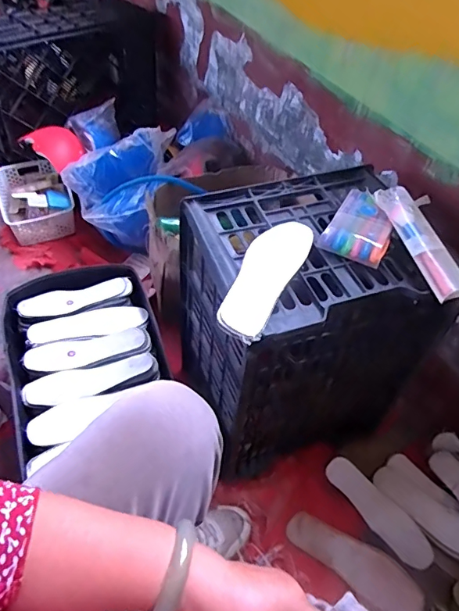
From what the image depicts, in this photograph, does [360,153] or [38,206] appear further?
[38,206]

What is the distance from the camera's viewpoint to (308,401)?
2.455ft

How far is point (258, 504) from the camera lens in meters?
0.849

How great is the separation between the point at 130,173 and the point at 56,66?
1.829ft

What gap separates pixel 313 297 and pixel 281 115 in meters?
0.692

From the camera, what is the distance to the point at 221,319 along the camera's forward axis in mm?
517

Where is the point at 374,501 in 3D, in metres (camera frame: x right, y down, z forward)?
(0.260, 0.353, 0.849)

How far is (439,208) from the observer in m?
0.788

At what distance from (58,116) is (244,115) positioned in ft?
1.939

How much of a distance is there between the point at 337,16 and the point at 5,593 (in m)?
1.515

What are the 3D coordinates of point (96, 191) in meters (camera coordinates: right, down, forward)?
(-0.330, -0.283, 1.109)

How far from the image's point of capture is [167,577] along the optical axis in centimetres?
31.2

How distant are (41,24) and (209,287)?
113.6 cm

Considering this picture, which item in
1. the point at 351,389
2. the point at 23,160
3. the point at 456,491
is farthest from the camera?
the point at 23,160

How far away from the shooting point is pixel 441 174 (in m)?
0.766

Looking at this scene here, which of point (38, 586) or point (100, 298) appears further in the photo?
point (100, 298)

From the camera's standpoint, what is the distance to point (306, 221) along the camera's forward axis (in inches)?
26.77

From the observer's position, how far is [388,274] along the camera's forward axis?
628mm

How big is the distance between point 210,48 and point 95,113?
392 mm

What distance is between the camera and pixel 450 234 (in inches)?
30.83

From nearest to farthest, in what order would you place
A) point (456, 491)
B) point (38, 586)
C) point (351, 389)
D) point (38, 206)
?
point (38, 586), point (351, 389), point (456, 491), point (38, 206)

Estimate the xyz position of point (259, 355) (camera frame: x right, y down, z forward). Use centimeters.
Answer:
(3.8, 6.4, 58.9)
